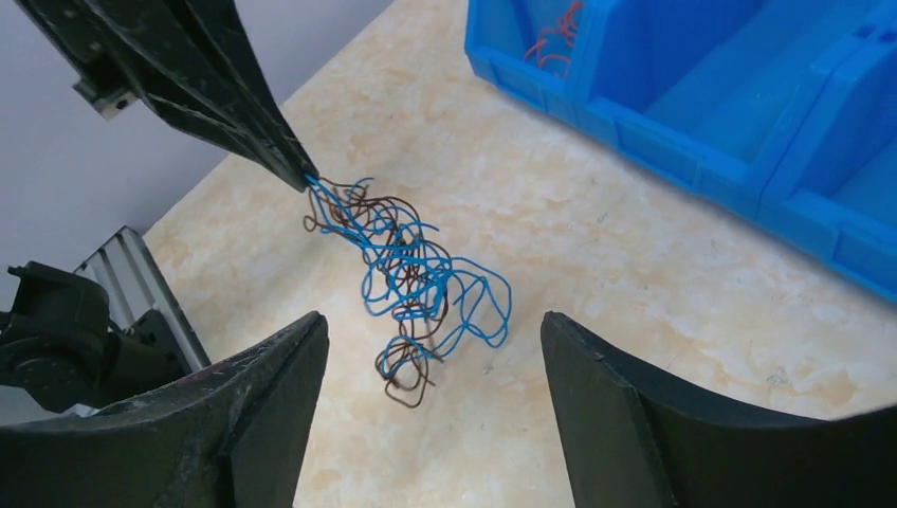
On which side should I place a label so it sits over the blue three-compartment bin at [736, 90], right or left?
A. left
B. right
B

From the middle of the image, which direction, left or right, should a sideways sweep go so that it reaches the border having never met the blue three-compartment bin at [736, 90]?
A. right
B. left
B

